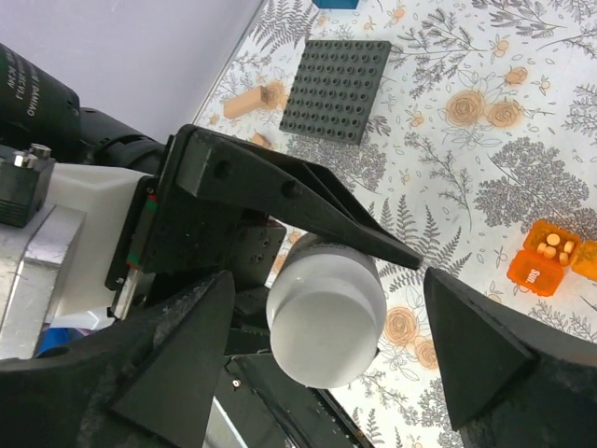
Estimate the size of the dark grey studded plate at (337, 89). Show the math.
True size: about 12.8 cm
Opposite edges: (319, 138), (349, 40)
Size in pixels = sqrt((349 - 319)^2 + (138 - 40)^2) = 102 px
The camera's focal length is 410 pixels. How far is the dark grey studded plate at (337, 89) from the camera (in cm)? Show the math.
Depth = focal length * true size / size in pixels = 410 * 12.8 / 102 = 51.5 cm
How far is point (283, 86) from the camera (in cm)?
56.6
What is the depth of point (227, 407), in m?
0.527
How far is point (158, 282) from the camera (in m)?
0.174
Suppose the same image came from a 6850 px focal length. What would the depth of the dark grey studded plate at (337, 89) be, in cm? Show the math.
Depth = focal length * true size / size in pixels = 6850 * 12.8 / 102 = 859.6 cm
